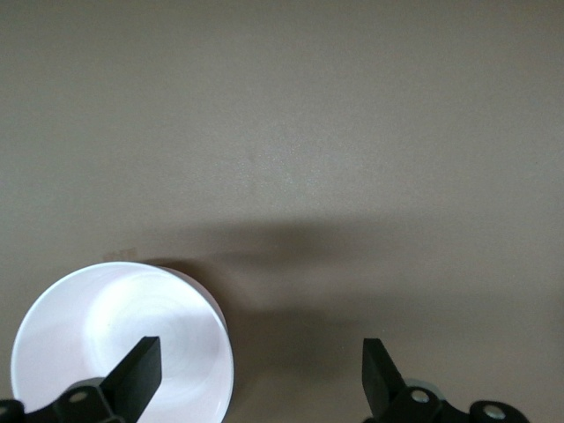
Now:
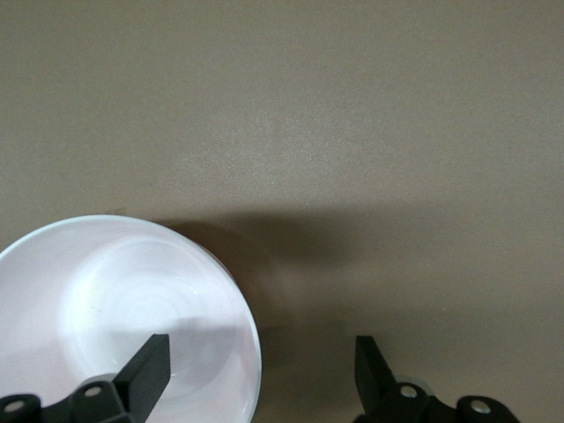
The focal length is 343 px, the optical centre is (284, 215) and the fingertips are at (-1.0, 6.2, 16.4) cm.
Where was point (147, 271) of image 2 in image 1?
[148, 296]
